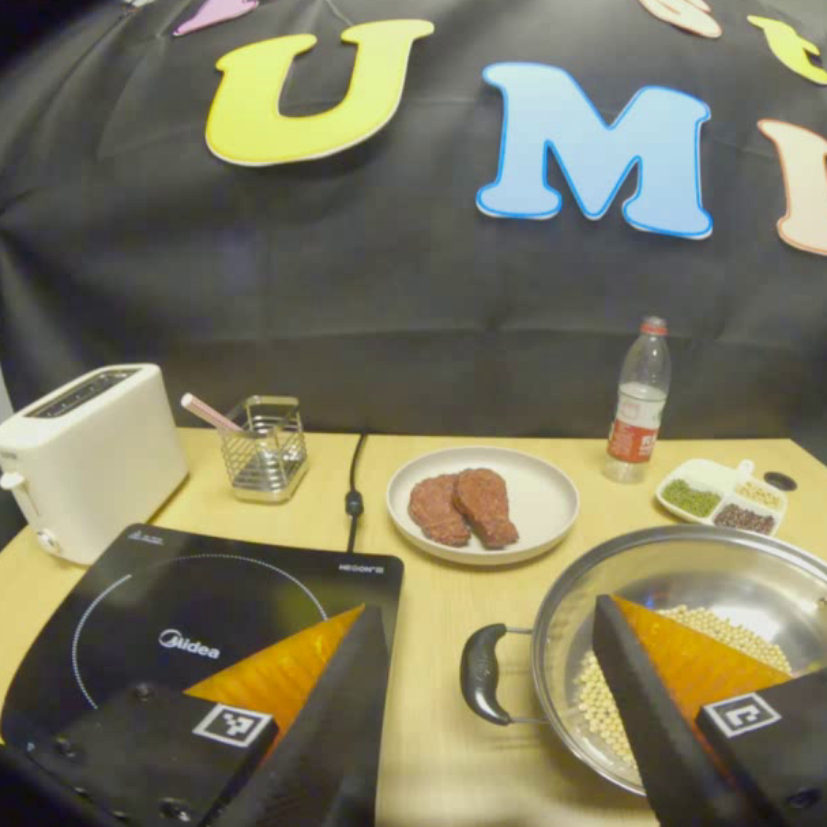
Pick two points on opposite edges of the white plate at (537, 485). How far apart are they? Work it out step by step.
Physical size ≈ 22.1 cm
Opposite edges: (388, 505), (578, 505)
Size in pixels = 578 - 388 = 190 px
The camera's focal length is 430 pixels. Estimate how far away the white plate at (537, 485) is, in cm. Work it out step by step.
Distance = focal length · physical size / size in pixels = 430 · 22.1 / 190 = 50.0 cm
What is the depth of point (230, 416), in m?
0.485
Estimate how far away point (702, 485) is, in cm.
53.0
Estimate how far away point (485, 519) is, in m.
0.452
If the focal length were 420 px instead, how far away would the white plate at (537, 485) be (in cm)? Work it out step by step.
Distance = focal length · physical size / size in pixels = 420 · 22.1 / 190 = 48.9 cm
